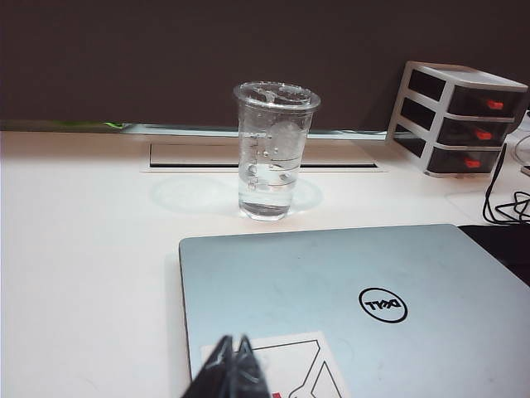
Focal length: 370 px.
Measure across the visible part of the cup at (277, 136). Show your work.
Actual size ≈ 16.0 cm
Edges: (277, 83), (277, 219)
Size in the image = 219 − 83 = 136 px
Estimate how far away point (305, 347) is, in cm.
27.2
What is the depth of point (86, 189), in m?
0.470
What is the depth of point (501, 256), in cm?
43.1
